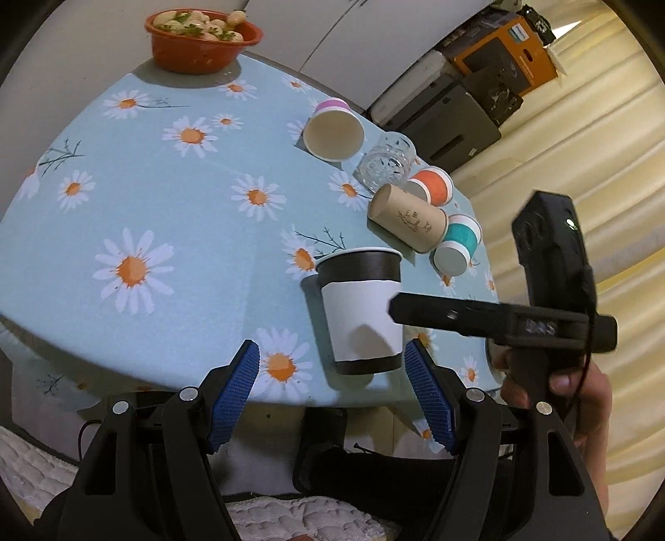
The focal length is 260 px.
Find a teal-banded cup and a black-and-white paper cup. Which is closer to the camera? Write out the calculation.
Teal-banded cup: at (453, 254), depth ≈ 34.2 cm
Black-and-white paper cup: at (358, 280), depth ≈ 18.5 cm
Comparison: 18.5 < 34.2
Answer: black-and-white paper cup
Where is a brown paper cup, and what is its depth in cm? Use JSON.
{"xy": [416, 222], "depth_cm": 29.2}
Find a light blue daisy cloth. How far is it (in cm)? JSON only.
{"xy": [167, 233], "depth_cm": 16.7}
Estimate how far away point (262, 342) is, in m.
0.185
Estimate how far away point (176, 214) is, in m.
0.176
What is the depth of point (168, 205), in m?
0.174
